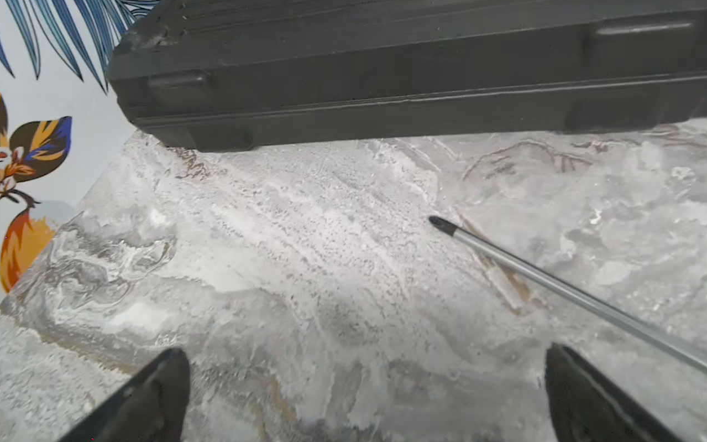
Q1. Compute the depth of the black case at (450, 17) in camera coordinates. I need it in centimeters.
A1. I'd say 16.3 cm.

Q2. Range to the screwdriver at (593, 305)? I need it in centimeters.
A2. It's about 15.6 cm away.

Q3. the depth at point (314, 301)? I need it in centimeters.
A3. Roughly 19.4 cm.

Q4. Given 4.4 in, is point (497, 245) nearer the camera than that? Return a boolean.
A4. False

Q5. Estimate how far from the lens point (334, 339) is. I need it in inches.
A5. The depth is 7.2 in.

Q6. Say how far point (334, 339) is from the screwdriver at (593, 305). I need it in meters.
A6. Just about 0.112 m.

